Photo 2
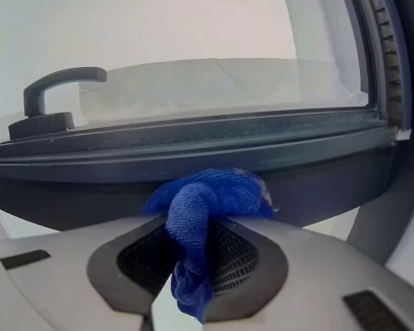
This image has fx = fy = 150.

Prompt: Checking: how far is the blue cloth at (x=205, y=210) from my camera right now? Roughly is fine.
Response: 10 cm

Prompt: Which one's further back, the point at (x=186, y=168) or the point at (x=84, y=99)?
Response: the point at (x=84, y=99)

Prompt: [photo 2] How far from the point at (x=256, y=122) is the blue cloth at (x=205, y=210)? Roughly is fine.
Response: 7 cm

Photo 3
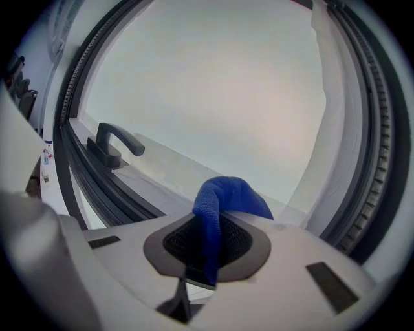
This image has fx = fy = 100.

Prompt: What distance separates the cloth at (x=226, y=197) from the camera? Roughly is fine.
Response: 10 cm

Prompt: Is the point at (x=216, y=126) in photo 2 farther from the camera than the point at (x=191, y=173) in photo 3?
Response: no

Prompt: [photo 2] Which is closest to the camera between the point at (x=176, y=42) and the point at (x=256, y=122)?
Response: the point at (x=256, y=122)

